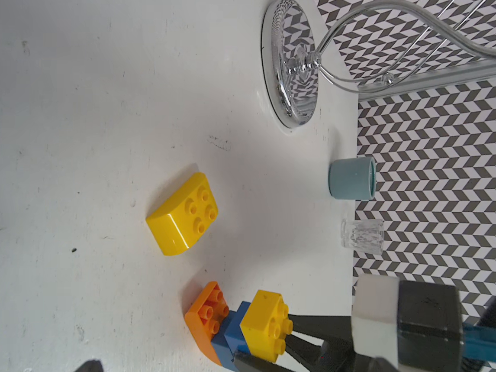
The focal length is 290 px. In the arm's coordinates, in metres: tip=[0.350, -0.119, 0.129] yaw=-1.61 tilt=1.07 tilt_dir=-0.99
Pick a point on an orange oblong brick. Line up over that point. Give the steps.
Orange oblong brick: at (208, 310)
Where the gripper would land: (47, 306)
Gap right in the image ≈ 0.120 m
Gap up in the image ≈ -0.027 m
Image right, in the arm's axes = (cos(yaw), sin(yaw)) = (cos(-1.61), sin(-1.61)) = (-0.039, -0.999)
Image up, in the arm's axes = (-sin(yaw), cos(yaw)) = (0.999, -0.039)
Move = gap right × image right + gap up × image up = 0.120 × (-0.039, -0.999) + (-0.027) × (0.999, -0.039) = (-0.032, -0.119) m
Goal = tip + move = (0.350, -0.119) + (-0.032, -0.119) = (0.318, -0.238) m
Length of the move = √((-0.032)² + (-0.119)²) = 0.123 m
Lined up before moving (within 0.02 m)? 0.123 ≥ 0.02, so no
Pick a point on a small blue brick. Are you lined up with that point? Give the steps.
Small blue brick: at (234, 338)
Where the gripper would land: (47, 306)
Gap right in the image ≈ 0.119 m
Gap up in the image ≈ -0.042 m
Image right, in the arm's axes = (cos(yaw), sin(yaw)) = (cos(-1.61), sin(-1.61)) = (-0.039, -0.999)
Image up, in the arm's axes = (-sin(yaw), cos(yaw)) = (0.999, -0.039)
Move = gap right × image right + gap up × image up = 0.119 × (-0.039, -0.999) + (-0.042) × (0.999, -0.039) = (-0.047, -0.117) m
Goal = tip + move = (0.350, -0.119) + (-0.047, -0.117) = (0.303, -0.236) m
Length of the move = √((-0.047)² + (-0.117)²) = 0.126 m
Lined up (within 0.02 m)? 0.126 ≥ 0.02, so no
